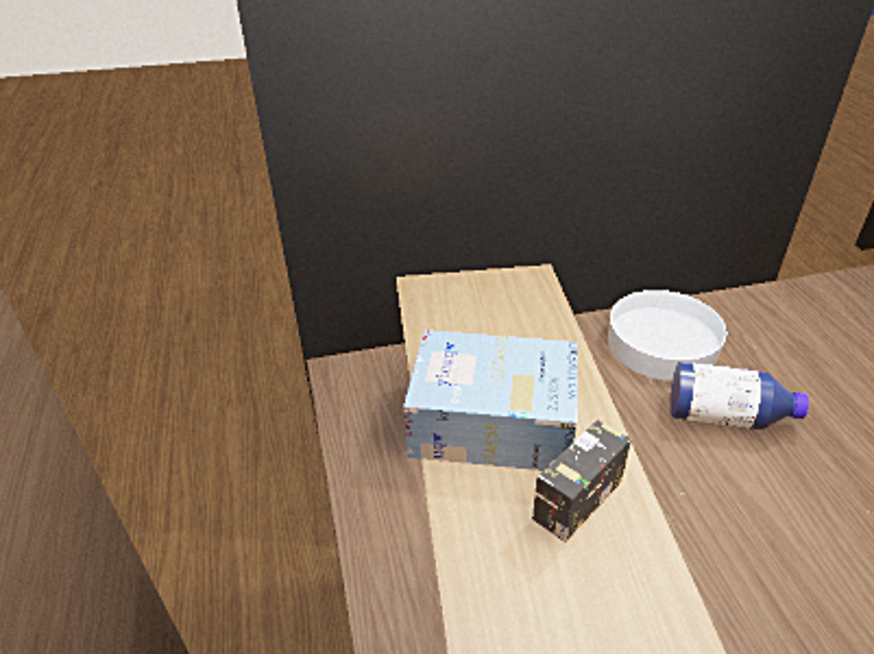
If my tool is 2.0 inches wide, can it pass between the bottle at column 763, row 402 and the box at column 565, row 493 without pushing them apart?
yes
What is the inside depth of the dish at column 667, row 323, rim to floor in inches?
1.1
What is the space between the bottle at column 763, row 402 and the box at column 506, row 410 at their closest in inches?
4.7
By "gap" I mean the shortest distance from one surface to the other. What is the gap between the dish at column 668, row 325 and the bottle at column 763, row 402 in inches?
0.8
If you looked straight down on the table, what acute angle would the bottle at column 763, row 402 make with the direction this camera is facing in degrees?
77
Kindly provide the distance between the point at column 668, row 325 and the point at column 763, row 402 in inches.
8.3
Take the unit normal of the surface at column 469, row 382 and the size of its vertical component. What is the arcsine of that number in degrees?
90
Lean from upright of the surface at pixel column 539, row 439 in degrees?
0
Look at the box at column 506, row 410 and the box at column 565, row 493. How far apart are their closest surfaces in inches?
0.3
